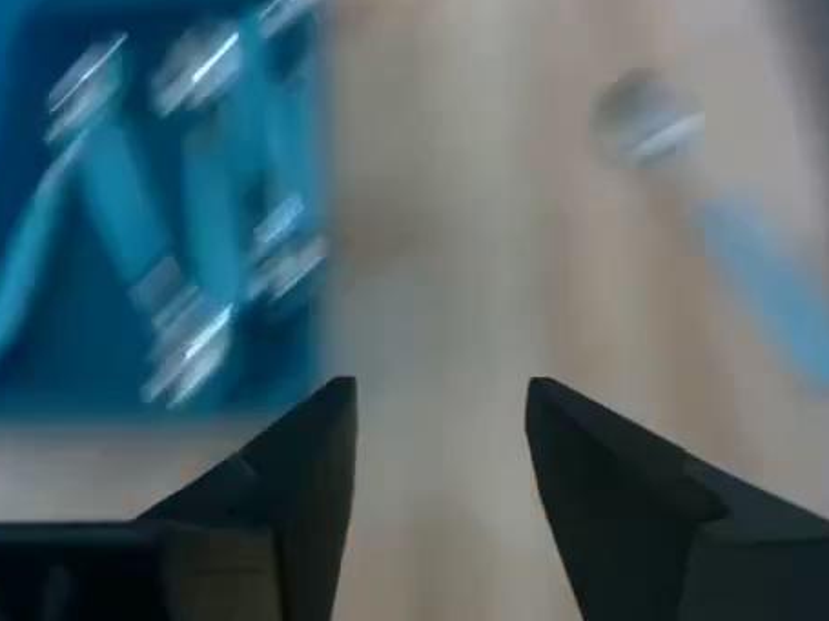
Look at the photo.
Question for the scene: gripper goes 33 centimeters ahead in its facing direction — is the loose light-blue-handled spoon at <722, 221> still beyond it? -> no
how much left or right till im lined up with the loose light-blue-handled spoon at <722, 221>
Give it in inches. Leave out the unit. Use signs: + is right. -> 5.0
